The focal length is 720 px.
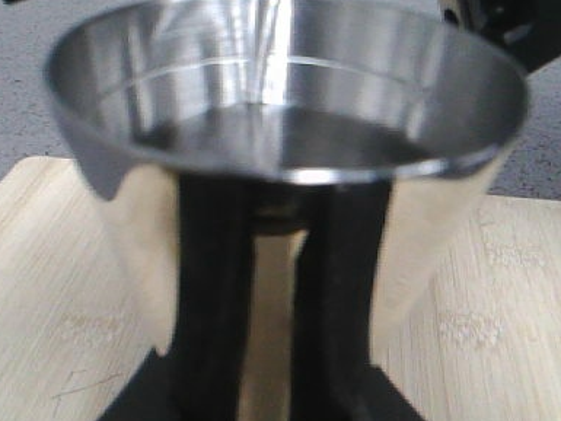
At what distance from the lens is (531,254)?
0.274 m

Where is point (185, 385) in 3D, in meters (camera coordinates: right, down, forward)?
(-0.010, 0.019, 0.078)

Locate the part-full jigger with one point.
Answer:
(281, 159)

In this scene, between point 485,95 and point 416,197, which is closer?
point 416,197

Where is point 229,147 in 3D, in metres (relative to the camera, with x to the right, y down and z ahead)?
(-0.007, -0.008, 0.093)

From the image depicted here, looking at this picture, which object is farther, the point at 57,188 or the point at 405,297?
the point at 57,188

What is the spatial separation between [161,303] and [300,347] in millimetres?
14

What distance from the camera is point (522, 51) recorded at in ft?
0.461

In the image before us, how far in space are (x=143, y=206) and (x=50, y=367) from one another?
175mm

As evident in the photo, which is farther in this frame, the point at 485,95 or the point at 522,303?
the point at 522,303

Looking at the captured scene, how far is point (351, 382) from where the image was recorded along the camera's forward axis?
0.261ft

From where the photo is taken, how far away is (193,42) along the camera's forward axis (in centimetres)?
9.3

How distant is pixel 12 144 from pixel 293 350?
13.13 inches

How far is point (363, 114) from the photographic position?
100 millimetres

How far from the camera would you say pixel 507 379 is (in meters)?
0.222

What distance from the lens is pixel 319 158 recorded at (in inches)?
3.71

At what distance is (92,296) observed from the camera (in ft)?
0.811
